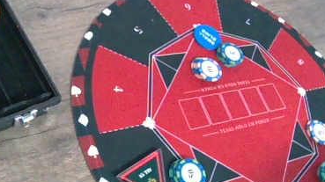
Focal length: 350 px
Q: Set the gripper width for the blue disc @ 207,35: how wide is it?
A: About 51 millimetres, judging by the image.
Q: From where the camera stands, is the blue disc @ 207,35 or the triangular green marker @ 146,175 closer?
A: The triangular green marker is closest.
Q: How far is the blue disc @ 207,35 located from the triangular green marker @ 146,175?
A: Straight line: 266 millimetres.
